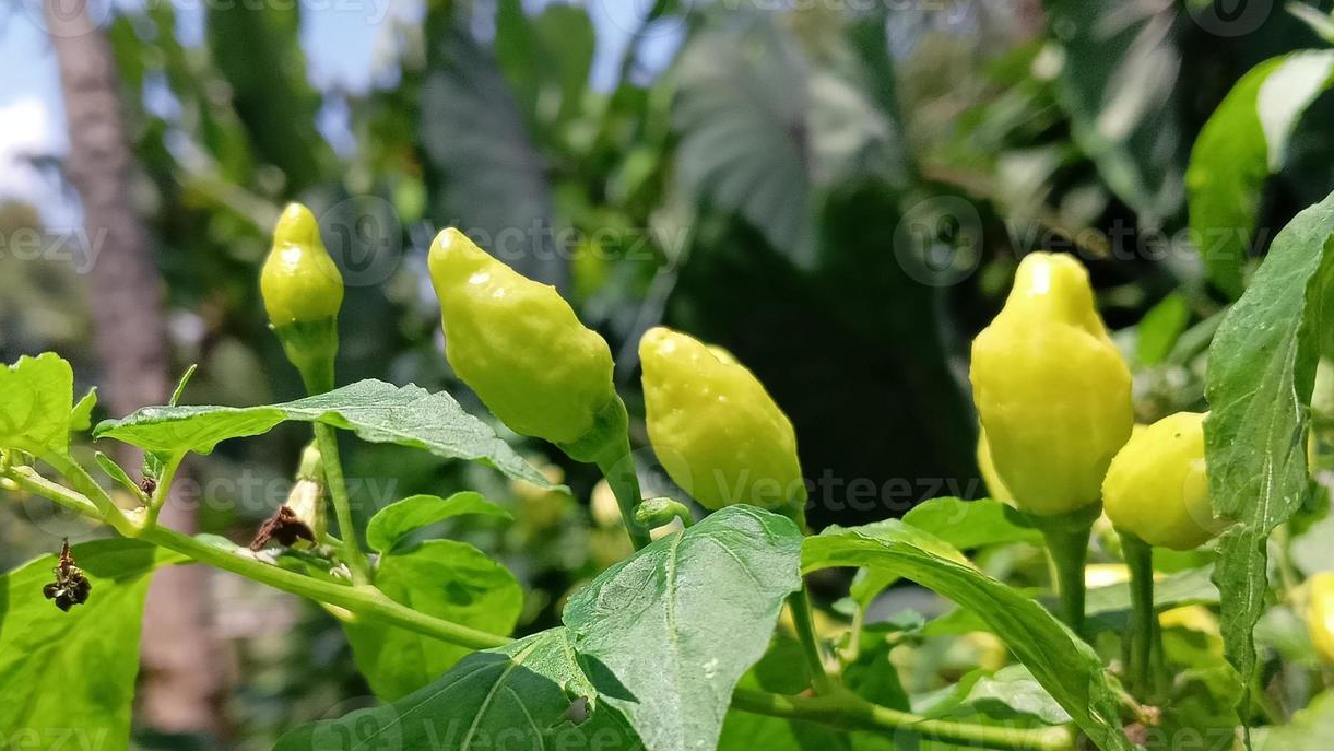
Please report the distance between the lens and the unripe chili pepper at 1051,389.
Approximately 151mm
Does the small leaf at 343,413 or the green branch at 766,705 sit farther from the camera?
The green branch
How broad is the unripe chili pepper at 1051,389?
Approximately 18mm
From end to end, how long is the unripe chili pepper at 1051,389?
Approximately 30mm
What's the physical length of the small leaf at 343,413?
Approximately 41mm
Straight-line distance, the small leaf at 343,413 to the green branch at 766,705?
Approximately 63mm
